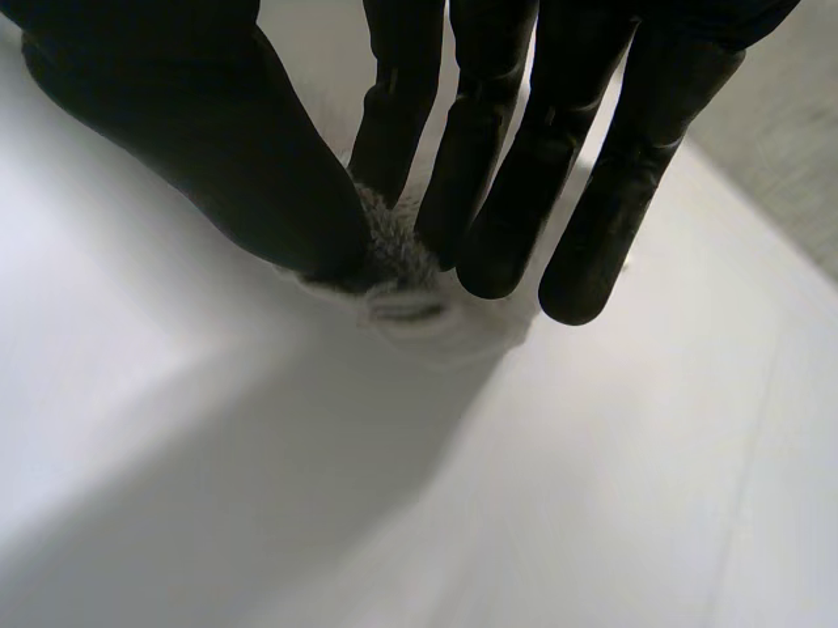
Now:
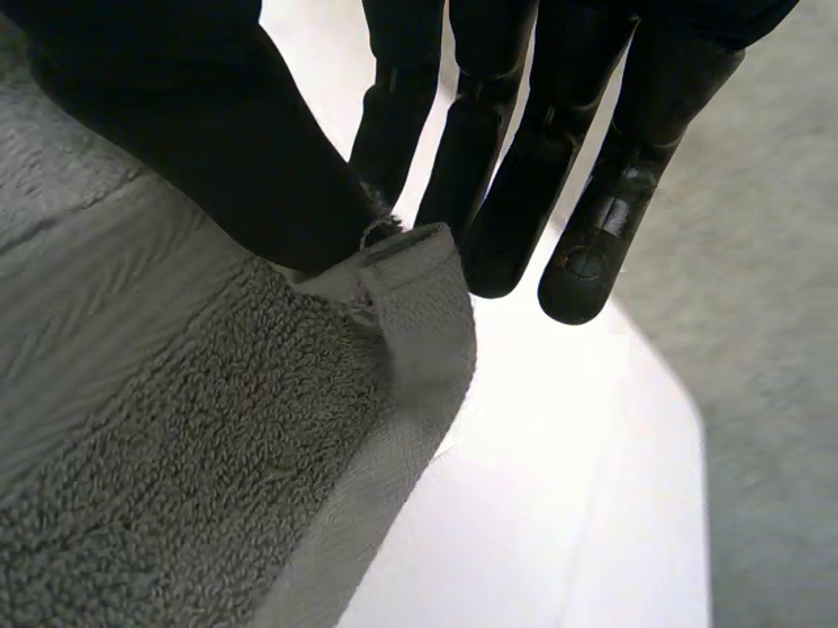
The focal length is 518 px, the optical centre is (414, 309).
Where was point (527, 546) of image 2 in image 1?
[712, 422]
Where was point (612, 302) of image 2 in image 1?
[772, 232]
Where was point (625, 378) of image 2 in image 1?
[790, 300]
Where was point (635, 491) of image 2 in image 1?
[807, 394]
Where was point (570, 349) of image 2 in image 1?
[733, 275]
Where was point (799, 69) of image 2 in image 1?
out of view
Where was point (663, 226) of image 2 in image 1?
[829, 149]
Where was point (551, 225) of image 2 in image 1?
[703, 163]
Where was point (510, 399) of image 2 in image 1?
[685, 314]
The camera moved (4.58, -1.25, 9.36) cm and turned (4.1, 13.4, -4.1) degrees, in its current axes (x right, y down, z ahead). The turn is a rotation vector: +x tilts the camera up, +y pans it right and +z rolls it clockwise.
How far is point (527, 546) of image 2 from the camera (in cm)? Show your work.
Match in image 1: (712, 422)
Lens distortion: small
Without the rotation = (712, 422) rotated by (-4.1, -13.4, 4.1) degrees = (562, 464)
Disparity in y = 464 - 546 = -82 px
Pixels from centre = 464 - 309 = 155 px
Depth = (focal length * move down - pixels from centre * move ahead) / disparity = (518 * (-1.25) - 155 * 9.36) / (-82) = (-647.5 - 1450.8) / (-82) = -2098.3 / (-82) = 25.6 cm
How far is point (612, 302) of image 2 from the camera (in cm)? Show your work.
Match in image 1: (772, 232)
Lens distortion: small
Without the rotation = (772, 232) rotated by (-4.1, -13.4, 4.1) degrees = (617, 295)
Disparity in y = 295 - 302 = -7 px, too small to triangulate
Depth ~ 59.7 cm
